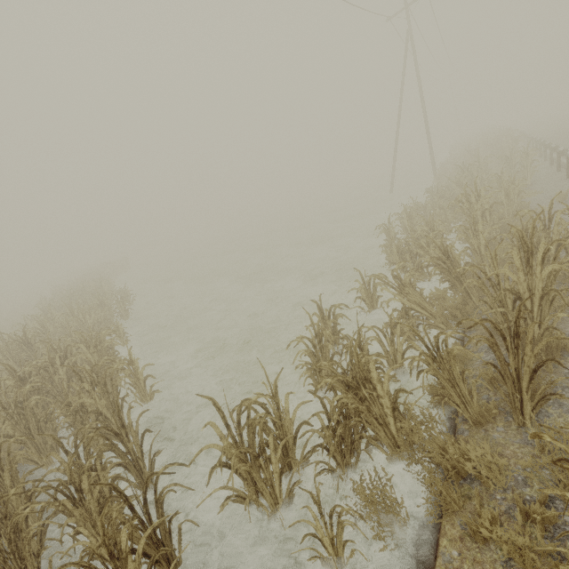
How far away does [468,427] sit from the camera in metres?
3.59

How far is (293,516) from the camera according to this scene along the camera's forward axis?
12.3 feet

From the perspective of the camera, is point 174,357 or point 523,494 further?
point 174,357

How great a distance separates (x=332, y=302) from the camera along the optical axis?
9.86 meters

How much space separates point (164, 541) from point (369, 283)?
5995 mm

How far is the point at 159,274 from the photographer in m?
27.6

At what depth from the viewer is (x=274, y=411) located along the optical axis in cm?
390

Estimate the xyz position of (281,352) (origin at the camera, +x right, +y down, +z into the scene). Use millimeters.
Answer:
(-87, 1897, 7934)

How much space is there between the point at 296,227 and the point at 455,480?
1026 inches

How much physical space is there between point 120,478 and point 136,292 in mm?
20539

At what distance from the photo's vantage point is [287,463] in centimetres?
389

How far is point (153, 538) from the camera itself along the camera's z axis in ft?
9.73

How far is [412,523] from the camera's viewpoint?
3158 mm

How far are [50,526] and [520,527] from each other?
6.29m

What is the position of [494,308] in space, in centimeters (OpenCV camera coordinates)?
(315, 35, 427)

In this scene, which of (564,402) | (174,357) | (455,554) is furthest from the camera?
(174,357)

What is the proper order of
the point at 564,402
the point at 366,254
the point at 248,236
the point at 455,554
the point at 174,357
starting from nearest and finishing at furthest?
the point at 455,554
the point at 564,402
the point at 174,357
the point at 366,254
the point at 248,236

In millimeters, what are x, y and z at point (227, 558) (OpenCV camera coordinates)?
(-701, 3352, 3477)

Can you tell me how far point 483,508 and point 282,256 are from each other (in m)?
16.8

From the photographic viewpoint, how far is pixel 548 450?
2.97 metres

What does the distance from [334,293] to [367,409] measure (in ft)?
23.7

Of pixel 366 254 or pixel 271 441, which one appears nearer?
pixel 271 441

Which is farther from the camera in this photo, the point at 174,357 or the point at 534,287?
the point at 174,357
